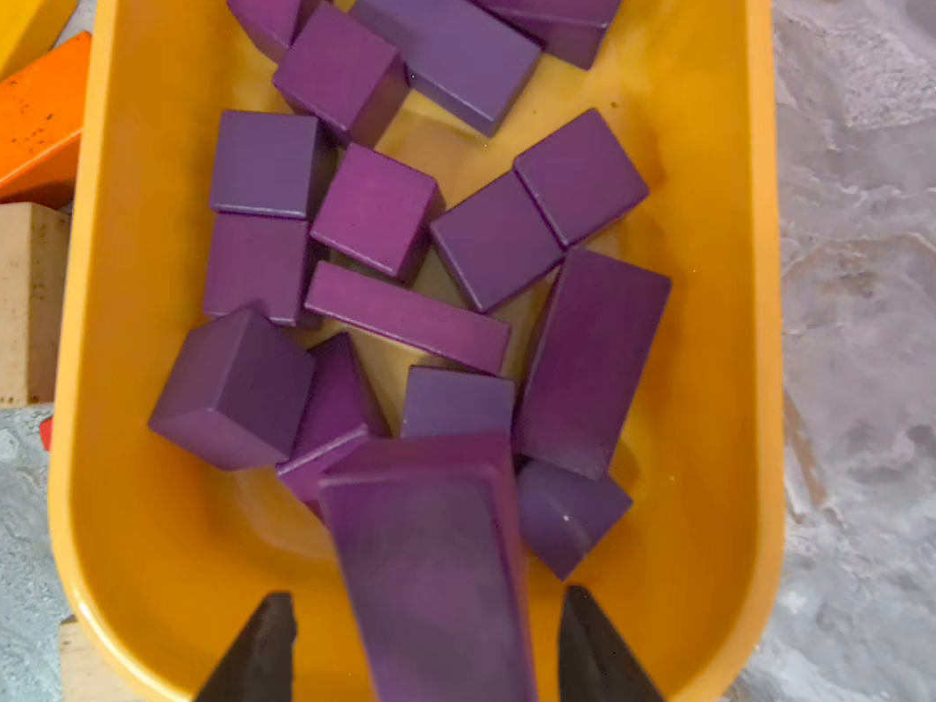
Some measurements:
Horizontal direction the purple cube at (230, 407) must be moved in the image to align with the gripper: right.
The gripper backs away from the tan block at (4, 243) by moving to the right.
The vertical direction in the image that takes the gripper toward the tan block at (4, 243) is up.
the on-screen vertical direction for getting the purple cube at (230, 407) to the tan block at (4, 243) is up
